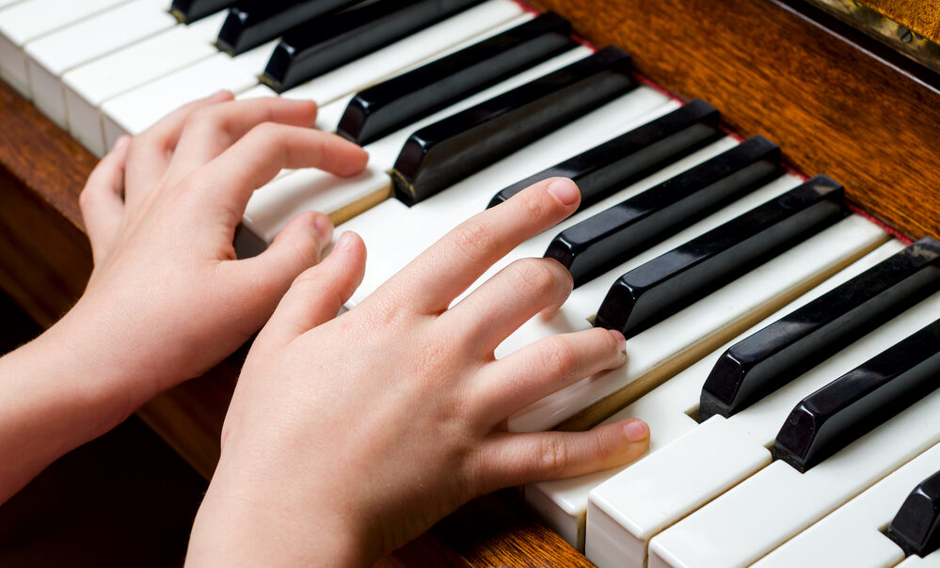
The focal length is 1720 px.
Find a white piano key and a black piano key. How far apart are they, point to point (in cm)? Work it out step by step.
White piano key: at (663, 433), depth ≈ 51.0 cm
Black piano key: at (718, 257), depth ≈ 55.3 cm
Gap across the image ≈ 5.7 cm
Depth gap = 55.3 − 51.0 = 4.3 cm
Straight-line distance = √(gap across the image² + depth gap²) = √(5.7² + 4.3²) = 7.1 cm
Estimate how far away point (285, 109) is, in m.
0.610
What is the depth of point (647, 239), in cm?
56.8
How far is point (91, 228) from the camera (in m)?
0.608
